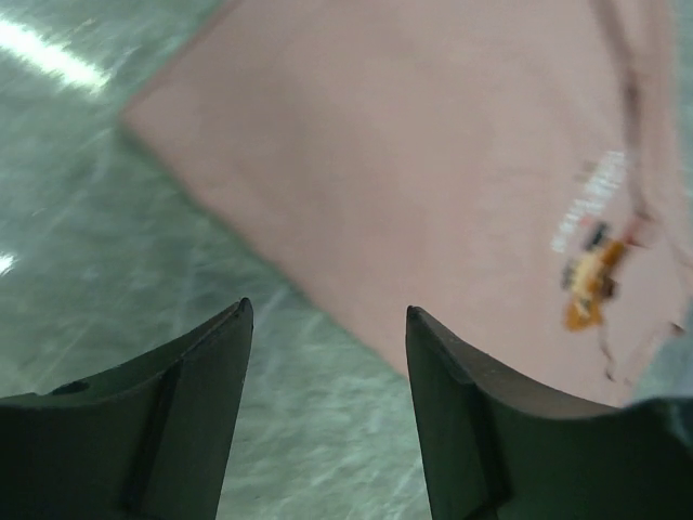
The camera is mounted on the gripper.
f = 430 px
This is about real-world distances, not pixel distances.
The distance from the spot at pixel column 419, row 274 to the spot at pixel column 644, row 317 is 406 mm.
Measured from the camera, the spot at pixel column 434, row 327 is 121 mm away.
The spot at pixel column 434, row 327 and the spot at pixel column 343, row 248 sit about 130 mm from each other.
Of the spot at pixel column 343, row 248 and the spot at pixel column 419, row 274, the more distant from the viewpoint is the spot at pixel column 419, row 274.
